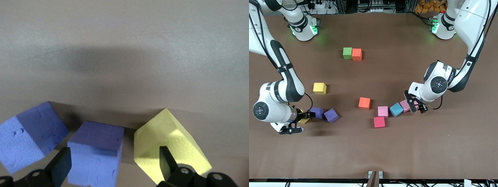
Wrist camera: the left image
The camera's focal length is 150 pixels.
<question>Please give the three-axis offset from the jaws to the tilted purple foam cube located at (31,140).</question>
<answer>Left: 9.9 centimeters / up: 0.5 centimeters / forward: 1.1 centimeters</answer>
